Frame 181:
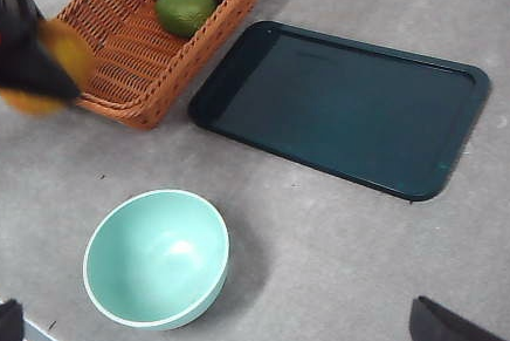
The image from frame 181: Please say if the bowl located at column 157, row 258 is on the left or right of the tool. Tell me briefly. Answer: Should be left.
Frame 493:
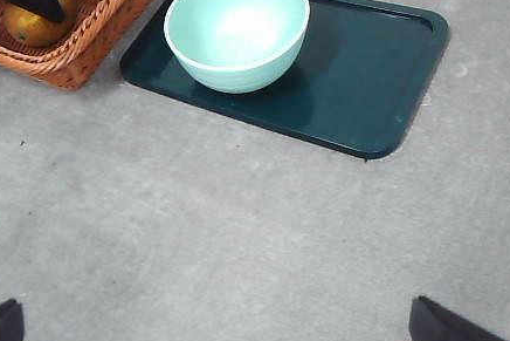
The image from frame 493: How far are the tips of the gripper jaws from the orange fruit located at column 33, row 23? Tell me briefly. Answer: Approximately 44.4cm.
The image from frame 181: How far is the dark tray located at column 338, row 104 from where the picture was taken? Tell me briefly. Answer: Roughly 52.7cm from the viewpoint.
